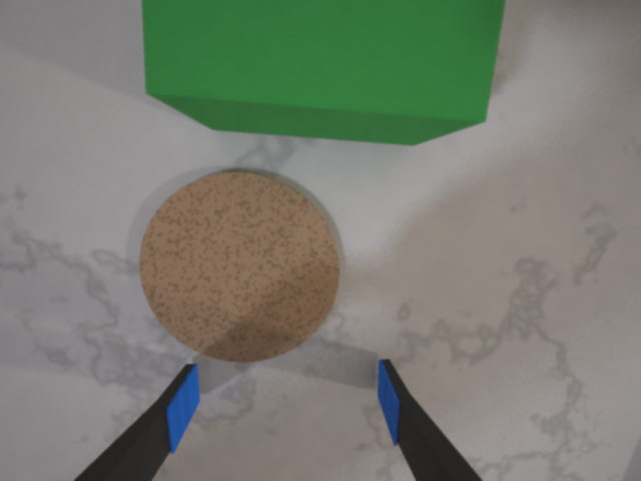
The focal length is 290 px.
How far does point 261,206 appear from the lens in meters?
0.132

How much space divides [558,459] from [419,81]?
22.7 cm

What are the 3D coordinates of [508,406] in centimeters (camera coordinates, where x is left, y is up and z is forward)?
(-10.5, -9.2, 16.4)

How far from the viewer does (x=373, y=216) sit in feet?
0.459

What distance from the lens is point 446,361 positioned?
157 millimetres

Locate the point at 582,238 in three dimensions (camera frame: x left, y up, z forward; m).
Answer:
(-0.131, 0.001, 0.147)

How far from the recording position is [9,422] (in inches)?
5.99

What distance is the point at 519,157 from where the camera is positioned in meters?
0.138

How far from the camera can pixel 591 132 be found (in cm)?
13.7

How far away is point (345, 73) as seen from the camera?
7.4 cm

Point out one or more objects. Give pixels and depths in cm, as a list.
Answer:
- coaster (239,267): 13.7 cm
- block (325,65): 7.4 cm

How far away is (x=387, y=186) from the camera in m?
0.137
